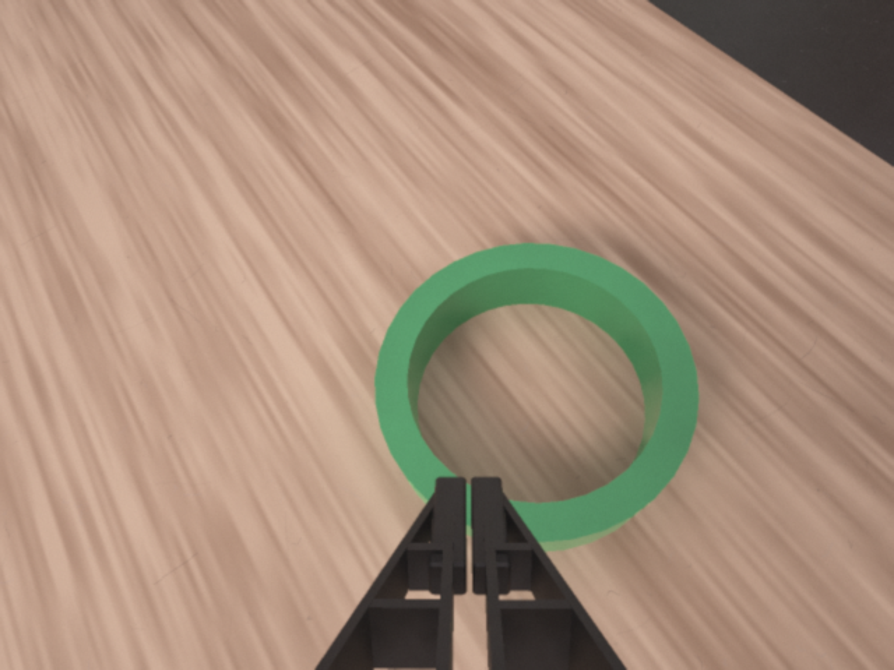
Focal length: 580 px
What's the fingertip-to-target distance if the target is the roll of tape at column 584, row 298? Tell me briefly.
=> Distance is 4 inches.
Under 21 inches from my fingertips to point column 81, row 214?
=> yes
Which way and how far, horizontally and vertically, to line the fingers up with point column 94, row 585? Tell me briefly.
=> Translate 5 inches to the left and 2 inches down.
fingers to point column 876, row 465 how far
Tell me briefly.
=> 5 inches, roughly.
